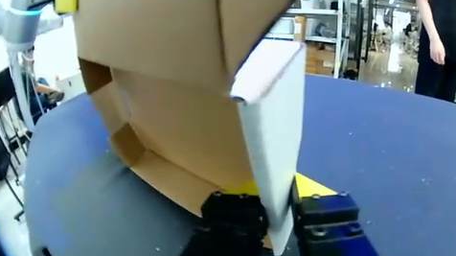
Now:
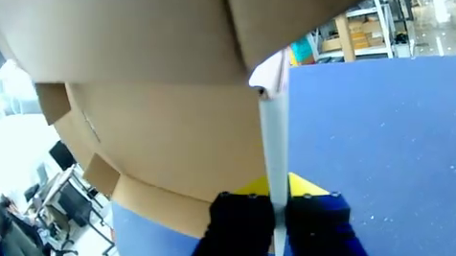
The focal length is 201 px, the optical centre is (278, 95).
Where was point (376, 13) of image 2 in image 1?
[334, 44]
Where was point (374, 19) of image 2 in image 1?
[329, 49]
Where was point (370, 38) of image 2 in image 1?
[320, 66]
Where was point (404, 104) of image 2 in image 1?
[372, 122]
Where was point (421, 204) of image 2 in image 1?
[404, 211]
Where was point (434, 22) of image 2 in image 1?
[384, 69]
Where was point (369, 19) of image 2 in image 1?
[325, 48]
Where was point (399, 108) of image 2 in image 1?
[367, 125]
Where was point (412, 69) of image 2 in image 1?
[377, 96]
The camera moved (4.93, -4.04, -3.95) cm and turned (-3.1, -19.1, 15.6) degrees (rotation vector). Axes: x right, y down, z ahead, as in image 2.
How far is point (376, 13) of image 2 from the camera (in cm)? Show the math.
Same point in image 1: (334, 44)
Lens distortion: too large to triangulate
Estimated depth ≈ 220.0 cm
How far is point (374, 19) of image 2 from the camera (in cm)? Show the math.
Same point in image 1: (329, 49)
Lens distortion: too large to triangulate
Estimated depth ≈ 225.1 cm
